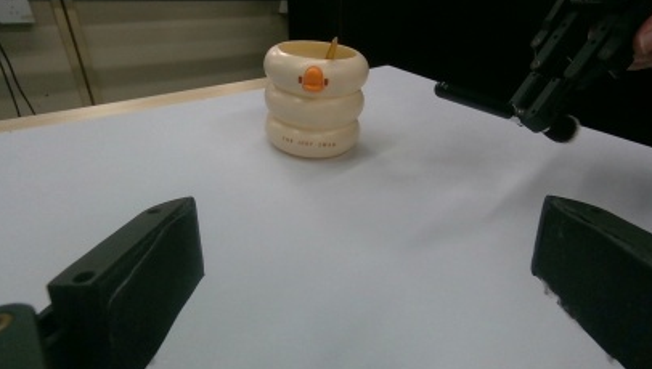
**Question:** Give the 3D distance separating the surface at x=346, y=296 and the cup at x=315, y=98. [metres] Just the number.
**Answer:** 0.19

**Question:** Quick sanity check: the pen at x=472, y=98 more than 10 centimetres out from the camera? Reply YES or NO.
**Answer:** YES

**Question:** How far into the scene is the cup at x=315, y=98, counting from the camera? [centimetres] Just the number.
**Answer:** 32

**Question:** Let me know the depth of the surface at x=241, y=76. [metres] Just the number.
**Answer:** 1.81

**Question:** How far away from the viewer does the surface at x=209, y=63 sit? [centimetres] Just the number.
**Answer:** 166

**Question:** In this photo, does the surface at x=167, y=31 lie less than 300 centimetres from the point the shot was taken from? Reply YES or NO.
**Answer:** YES

